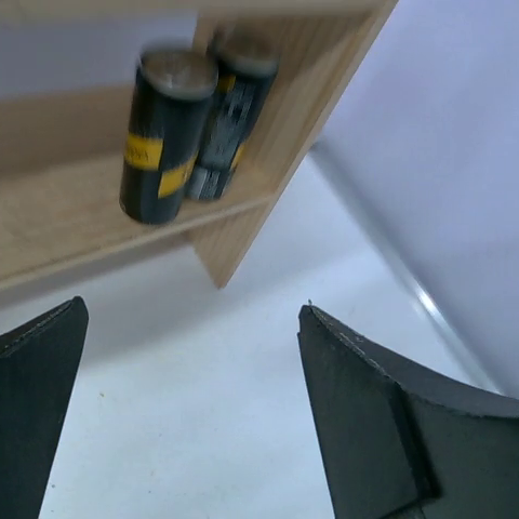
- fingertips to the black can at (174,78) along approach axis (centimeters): 18.2
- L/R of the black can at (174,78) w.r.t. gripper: left
